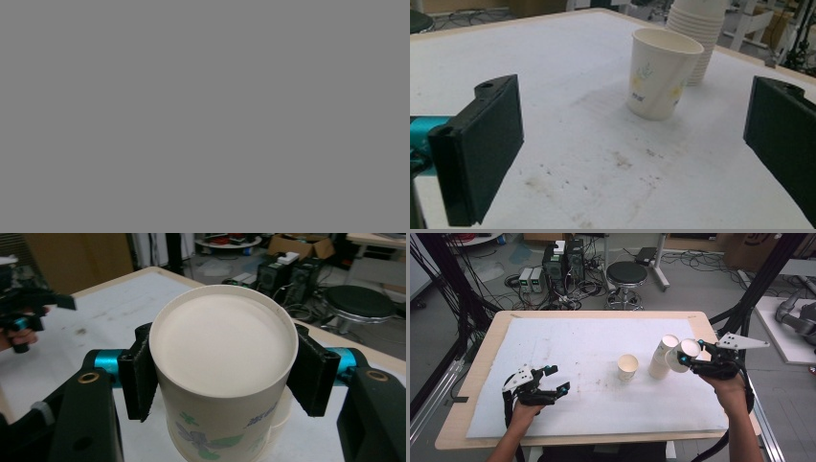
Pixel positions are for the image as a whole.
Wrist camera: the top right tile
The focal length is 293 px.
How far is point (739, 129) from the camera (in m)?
0.32
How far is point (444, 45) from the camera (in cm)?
39.0
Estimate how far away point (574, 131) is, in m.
0.27
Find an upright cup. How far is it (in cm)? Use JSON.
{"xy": [662, 81], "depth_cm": 28.4}
